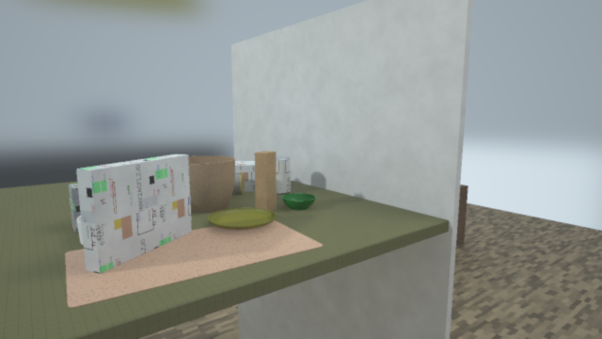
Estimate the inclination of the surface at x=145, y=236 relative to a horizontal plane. about 90°
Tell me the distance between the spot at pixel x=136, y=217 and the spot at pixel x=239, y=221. about 24 centimeters
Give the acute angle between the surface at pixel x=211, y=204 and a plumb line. about 20°
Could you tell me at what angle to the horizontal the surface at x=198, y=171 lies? about 89°
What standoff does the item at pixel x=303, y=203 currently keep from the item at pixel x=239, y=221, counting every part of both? about 7 centimeters
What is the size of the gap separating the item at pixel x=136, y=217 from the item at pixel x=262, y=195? about 20 centimeters
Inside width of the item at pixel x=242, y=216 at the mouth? about 15 centimeters
